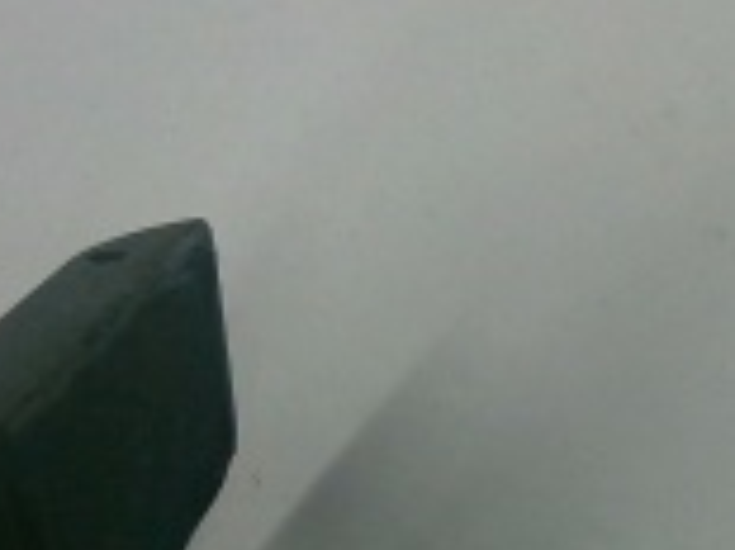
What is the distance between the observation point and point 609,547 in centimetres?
10.4

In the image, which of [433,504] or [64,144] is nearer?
[433,504]

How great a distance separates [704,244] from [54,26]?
9.6 centimetres

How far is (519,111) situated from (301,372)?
4.5 cm

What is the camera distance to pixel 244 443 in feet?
0.388

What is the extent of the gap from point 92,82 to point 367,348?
58 millimetres

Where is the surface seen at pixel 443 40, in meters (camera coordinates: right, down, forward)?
(0.011, -0.032, 0.143)

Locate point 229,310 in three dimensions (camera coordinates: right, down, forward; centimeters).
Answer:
(-1.6, 0.4, 12.7)

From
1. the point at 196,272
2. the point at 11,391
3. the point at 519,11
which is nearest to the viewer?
the point at 11,391

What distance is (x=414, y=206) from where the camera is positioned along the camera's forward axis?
0.130 metres

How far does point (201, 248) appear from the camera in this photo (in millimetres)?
101

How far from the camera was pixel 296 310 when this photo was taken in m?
0.125

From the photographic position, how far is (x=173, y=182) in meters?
0.138

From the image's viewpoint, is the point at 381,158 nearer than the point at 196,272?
No

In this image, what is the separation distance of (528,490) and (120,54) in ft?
0.278

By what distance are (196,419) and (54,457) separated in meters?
0.024

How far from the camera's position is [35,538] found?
0.245 feet

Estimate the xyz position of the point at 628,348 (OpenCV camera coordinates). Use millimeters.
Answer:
(30, 8, 115)

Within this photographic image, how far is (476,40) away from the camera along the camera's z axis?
142mm

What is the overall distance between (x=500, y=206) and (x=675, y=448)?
38 mm

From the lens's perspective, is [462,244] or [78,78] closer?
[462,244]

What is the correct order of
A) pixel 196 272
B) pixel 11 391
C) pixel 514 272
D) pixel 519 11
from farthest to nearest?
pixel 519 11
pixel 514 272
pixel 196 272
pixel 11 391

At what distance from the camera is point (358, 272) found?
12.7 centimetres
